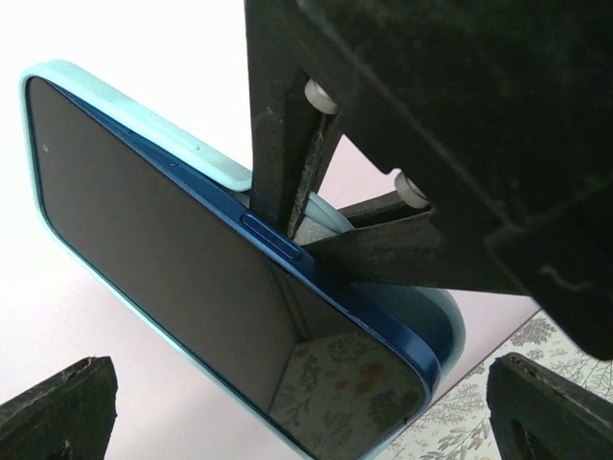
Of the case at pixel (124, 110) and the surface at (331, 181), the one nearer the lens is the case at pixel (124, 110).
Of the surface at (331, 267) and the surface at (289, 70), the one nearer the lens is the surface at (289, 70).
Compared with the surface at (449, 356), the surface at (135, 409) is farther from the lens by 25 cm.
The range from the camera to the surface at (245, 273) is 11 cm.
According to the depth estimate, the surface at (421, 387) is 10 cm from the camera.
